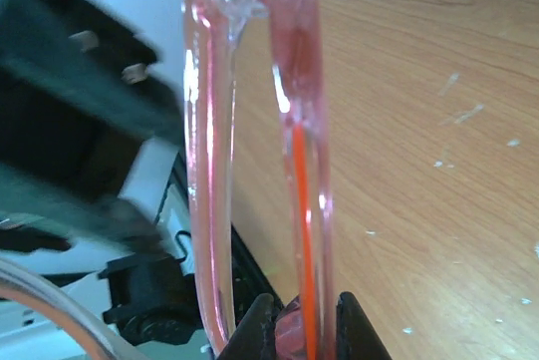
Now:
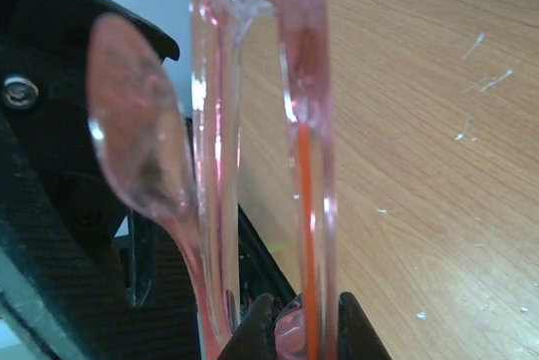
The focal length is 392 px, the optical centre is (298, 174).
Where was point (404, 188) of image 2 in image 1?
[389, 212]
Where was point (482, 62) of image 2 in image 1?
[456, 97]
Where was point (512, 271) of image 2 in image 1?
[487, 286]
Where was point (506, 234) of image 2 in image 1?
[481, 252]
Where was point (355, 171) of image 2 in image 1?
[345, 196]
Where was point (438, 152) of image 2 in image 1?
[420, 177]
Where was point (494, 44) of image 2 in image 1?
[466, 82]
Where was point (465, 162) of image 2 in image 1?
[444, 186]
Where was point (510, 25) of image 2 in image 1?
[479, 66]
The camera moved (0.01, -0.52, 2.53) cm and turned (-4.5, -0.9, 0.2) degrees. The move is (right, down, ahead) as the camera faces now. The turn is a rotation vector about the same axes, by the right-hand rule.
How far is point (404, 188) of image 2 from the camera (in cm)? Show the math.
Match in image 1: (389, 212)
Lens distortion: small
With the camera's turn undone = (389, 212) rotated by (4.5, 0.9, -0.2) degrees = (395, 181)
Disparity in x = 395 - 404 = -9 px, too small to triangulate
Depth by eye ≈ 29.3 cm
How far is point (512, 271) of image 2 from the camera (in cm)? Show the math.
Match in image 1: (487, 286)
Lens distortion: small
With the camera's turn undone = (487, 286) rotated by (4.5, 0.9, -0.2) degrees = (491, 253)
Disparity in x = 491 - 512 = -21 px
Pixels from centre = 491 - 298 = 193 px
Depth = (focal length * move right - pixels from centre * move ahead) / disparity = (392 * 0.01 - 193 * 2.53) / (-21) = (3.92 - 488.29) / (-21) = -484.37 / (-21) = 23.1 cm
